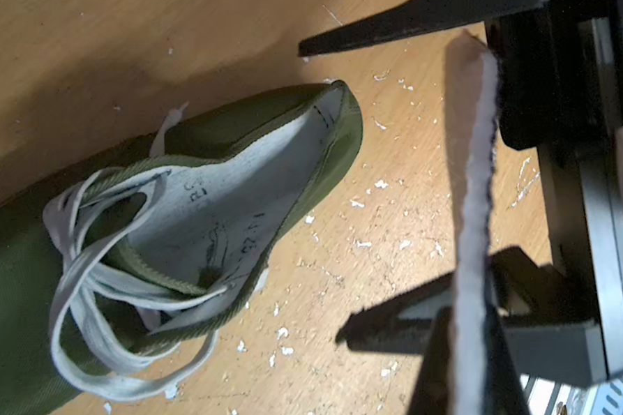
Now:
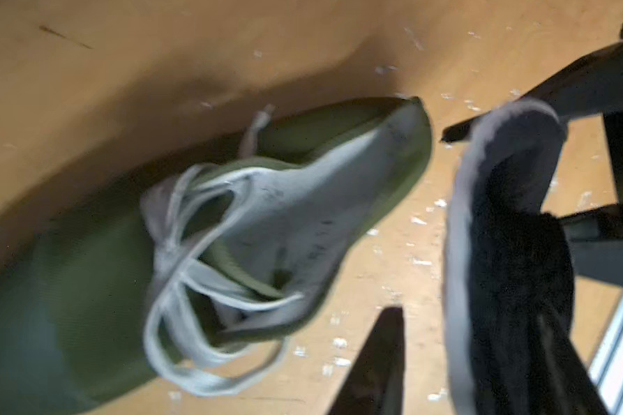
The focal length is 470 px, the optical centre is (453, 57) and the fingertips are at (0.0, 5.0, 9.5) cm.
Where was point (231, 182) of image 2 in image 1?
[141, 183]
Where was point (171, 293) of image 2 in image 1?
[82, 303]
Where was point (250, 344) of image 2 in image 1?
[176, 344]
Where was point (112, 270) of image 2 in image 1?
[18, 288]
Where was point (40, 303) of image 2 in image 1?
out of view
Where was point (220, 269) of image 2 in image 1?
[133, 272]
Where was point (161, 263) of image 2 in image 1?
[65, 274]
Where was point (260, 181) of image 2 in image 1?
[174, 180]
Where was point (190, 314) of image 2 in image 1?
[103, 322]
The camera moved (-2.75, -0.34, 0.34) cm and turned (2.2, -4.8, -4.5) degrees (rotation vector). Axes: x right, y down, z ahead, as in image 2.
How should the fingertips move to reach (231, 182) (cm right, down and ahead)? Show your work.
In image 1: (141, 183)
Lens distortion: small
Without the rotation = (141, 183) rotated by (-2.2, 4.8, 4.5) degrees = (183, 173)
Disparity in x = 183 - 231 = -48 px
Pixels from centre = 183 - 453 = -270 px
Depth = (focal length × move right - pixels from centre × move ahead) / disparity = (470 × (-2.75) - (-270) × 0.34) / (-48) = (-1292.5 - (-91.8)) / (-48) = -1200.7 / (-48) = 25.0 cm
Right of the camera ≈ -11.8 cm
Down from the camera ≈ 6.2 cm
From the fingertips = (right, down, depth) - fingertips = (-11.8, 6.2, 25.0) - (0.0, 5.0, 9.5) = (-11.8, 1.2, 15.5) cm
Is that point where the fingertips would close? no
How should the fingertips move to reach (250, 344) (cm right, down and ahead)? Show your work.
In image 1: (176, 344)
Lens distortion: small
Without the rotation = (176, 344) rotated by (-2.2, 4.8, 4.5) degrees = (200, 334)
Disparity in x = 200 - 250 = -50 px
Pixels from centre = 200 - 453 = -253 px
Depth = (focal length × move right - pixels from centre × move ahead) / disparity = (470 × (-2.75) - (-253) × 0.34) / (-50) = (-1292.5 - (-86.02)) / (-50) = -1206.48 / (-50) = 24.1 cm
Right of the camera ≈ -10.4 cm
Down from the camera ≈ 13.9 cm
From the fingertips = (right, down, depth) - fingertips = (-10.4, 13.9, 24.1) - (0.0, 5.0, 9.5) = (-10.4, 8.9, 14.6) cm
Is that point where the fingertips would close? no
